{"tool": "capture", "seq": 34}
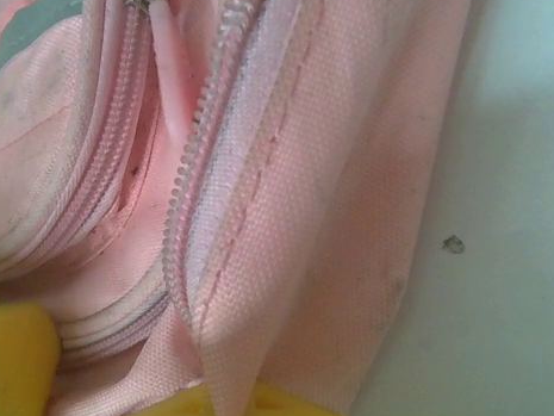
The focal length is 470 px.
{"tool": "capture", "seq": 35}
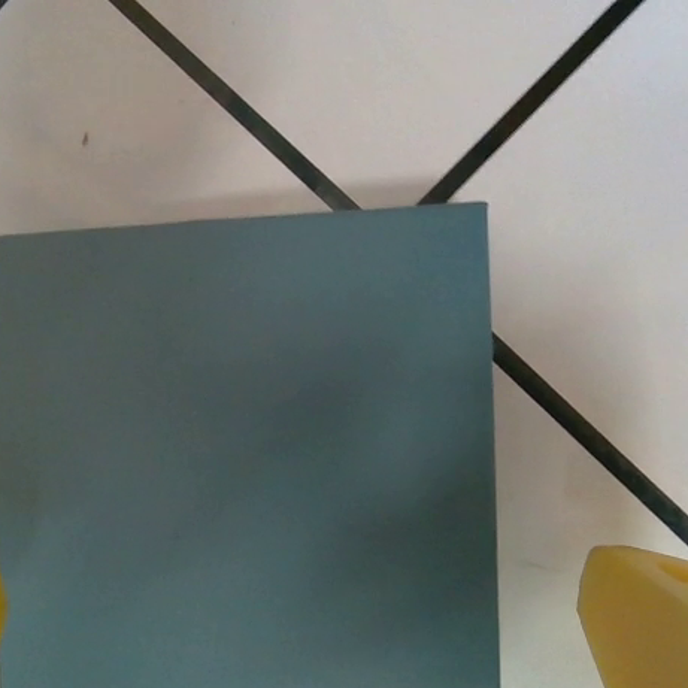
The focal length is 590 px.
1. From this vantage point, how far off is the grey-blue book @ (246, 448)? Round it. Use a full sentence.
The grey-blue book @ (246, 448) sits 4 inches from the camera.
